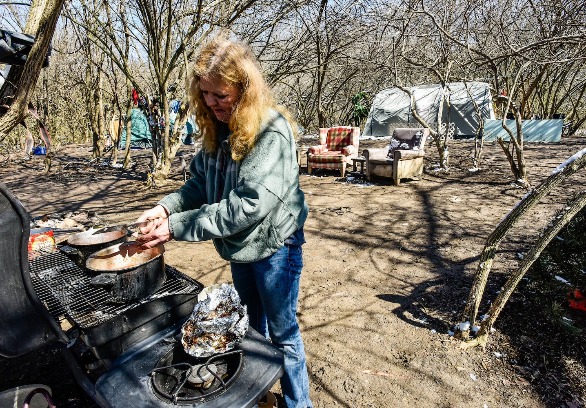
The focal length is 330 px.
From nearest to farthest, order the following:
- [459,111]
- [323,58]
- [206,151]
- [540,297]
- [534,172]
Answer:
[206,151] < [540,297] < [534,172] < [323,58] < [459,111]

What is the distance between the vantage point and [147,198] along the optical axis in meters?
6.43

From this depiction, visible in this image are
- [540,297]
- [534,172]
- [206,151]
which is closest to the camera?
[206,151]

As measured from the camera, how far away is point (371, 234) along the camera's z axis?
4.48m

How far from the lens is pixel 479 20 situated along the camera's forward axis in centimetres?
666

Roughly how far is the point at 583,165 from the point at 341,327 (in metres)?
1.85

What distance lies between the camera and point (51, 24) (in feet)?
5.48

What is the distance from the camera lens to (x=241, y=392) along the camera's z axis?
1184mm

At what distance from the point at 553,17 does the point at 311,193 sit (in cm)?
536

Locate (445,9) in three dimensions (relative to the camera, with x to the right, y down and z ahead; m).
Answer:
(2.70, -3.44, 5.92)

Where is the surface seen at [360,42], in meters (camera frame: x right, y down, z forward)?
(1.86, -4.46, 9.20)

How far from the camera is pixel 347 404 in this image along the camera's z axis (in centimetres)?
195

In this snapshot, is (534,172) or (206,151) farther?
(534,172)

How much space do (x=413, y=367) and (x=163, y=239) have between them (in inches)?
71.4

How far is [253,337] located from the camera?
1.46 m

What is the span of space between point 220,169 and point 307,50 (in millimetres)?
7993

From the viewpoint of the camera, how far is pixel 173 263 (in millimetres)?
3799

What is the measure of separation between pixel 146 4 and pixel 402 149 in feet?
19.6

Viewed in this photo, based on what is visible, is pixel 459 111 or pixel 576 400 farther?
pixel 459 111

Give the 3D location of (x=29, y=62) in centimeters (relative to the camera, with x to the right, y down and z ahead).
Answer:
(-127, -68, 161)

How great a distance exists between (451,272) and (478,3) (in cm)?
604

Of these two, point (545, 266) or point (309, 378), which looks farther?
point (545, 266)

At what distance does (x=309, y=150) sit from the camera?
335 inches
